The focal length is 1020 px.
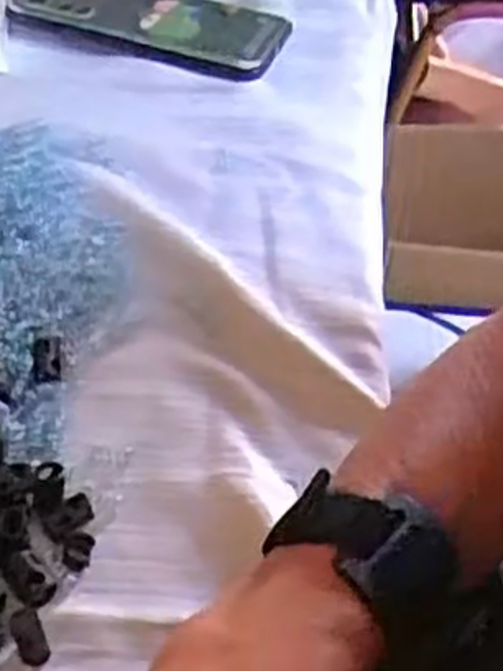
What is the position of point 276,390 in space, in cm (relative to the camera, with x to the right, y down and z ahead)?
(1.1, 2.4, 43.9)

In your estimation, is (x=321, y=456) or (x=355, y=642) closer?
(x=355, y=642)

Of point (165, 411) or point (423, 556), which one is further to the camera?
point (165, 411)

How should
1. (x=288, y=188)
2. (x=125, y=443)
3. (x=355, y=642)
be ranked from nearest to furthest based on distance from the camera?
(x=355, y=642), (x=125, y=443), (x=288, y=188)

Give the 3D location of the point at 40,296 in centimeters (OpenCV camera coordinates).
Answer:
(-9.5, -1.7, 45.0)

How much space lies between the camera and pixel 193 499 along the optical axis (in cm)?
39.8

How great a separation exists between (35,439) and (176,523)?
2.66 inches

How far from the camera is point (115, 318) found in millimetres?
458

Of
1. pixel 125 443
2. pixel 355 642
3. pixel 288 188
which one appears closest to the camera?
pixel 355 642

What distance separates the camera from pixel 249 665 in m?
0.29

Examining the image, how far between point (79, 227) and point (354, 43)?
22.9 cm

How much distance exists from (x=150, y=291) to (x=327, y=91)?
18.9 cm

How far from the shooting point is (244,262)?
48.9 cm

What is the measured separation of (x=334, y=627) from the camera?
0.29m

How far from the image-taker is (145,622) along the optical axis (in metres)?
0.36

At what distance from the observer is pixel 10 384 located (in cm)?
42.1

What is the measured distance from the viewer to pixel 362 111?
1.893ft

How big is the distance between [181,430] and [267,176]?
169 millimetres

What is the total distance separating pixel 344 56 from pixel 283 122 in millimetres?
80

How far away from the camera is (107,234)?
1.594ft

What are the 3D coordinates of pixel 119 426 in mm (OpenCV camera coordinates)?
(-55, 38, 420)

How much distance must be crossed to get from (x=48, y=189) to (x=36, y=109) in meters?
0.08
